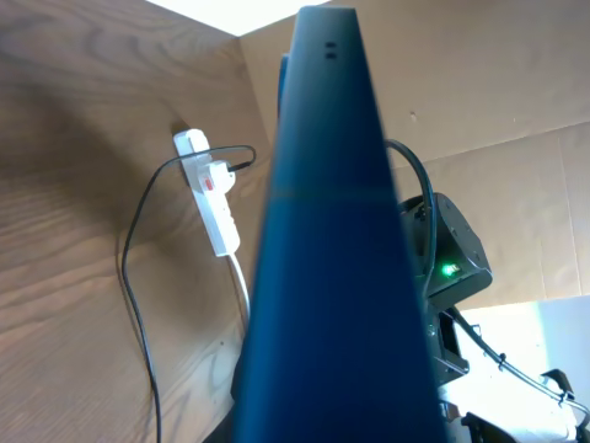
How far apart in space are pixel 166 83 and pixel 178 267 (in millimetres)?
296

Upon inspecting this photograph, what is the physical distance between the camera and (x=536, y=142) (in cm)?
83.5

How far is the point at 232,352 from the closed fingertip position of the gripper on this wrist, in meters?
0.58

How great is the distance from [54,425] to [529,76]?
965mm

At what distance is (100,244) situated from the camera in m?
0.44

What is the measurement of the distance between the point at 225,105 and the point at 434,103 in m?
0.46

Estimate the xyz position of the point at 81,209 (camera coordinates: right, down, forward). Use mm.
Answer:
(-223, -12, 426)

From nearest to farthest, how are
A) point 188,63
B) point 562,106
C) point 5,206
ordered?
point 5,206 → point 188,63 → point 562,106

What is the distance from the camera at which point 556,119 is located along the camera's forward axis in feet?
2.66

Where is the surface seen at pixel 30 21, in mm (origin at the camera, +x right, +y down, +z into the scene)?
(-272, -206, 420)

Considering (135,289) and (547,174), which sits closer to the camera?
(135,289)

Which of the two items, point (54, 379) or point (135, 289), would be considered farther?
point (135, 289)

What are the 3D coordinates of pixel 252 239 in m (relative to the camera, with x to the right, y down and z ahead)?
(-0.084, 0.035, 0.805)

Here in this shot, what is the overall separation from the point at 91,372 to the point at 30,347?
2.71 inches

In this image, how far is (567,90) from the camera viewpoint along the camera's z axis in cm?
78.8

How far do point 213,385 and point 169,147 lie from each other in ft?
1.16

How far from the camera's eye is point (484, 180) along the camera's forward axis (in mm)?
890

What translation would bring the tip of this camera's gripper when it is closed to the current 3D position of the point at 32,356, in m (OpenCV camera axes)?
(-0.224, 0.080, 0.248)

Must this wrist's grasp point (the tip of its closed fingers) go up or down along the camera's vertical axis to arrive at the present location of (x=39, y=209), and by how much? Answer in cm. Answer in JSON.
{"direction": "up", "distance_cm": 4.5}

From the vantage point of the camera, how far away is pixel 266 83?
1.00 meters

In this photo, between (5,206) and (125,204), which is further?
(125,204)

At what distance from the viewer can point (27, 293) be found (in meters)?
0.35

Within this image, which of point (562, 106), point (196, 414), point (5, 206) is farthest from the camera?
point (562, 106)

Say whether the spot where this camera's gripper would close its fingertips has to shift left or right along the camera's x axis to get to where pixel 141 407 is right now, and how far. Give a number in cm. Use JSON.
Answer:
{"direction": "left", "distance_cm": 3.7}

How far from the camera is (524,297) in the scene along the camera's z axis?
93.6 cm

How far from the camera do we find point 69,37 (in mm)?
466

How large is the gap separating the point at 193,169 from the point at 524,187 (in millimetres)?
715
